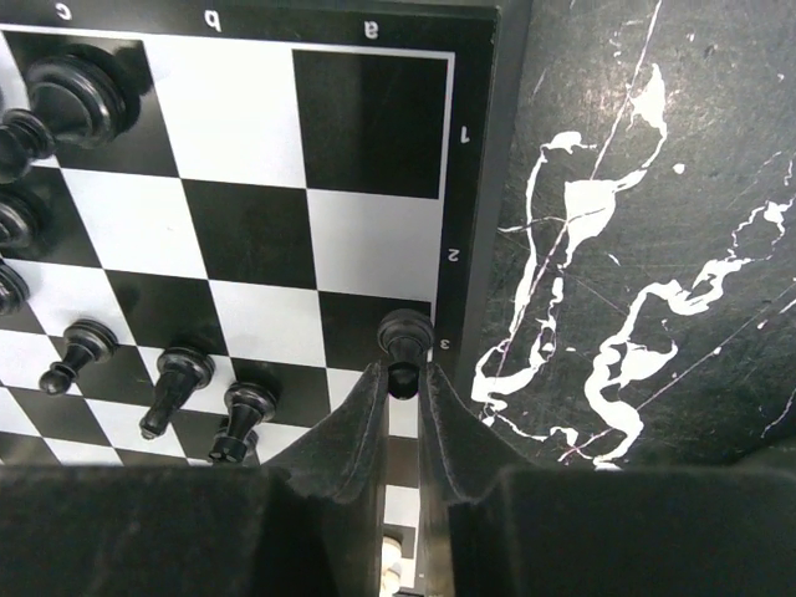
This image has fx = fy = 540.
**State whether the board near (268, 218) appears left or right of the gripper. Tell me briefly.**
I'd say left.

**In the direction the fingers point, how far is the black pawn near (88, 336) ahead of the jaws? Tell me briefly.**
I'd say 1.8 centimeters.

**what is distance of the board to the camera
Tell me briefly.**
It's about 13.5 centimeters away.

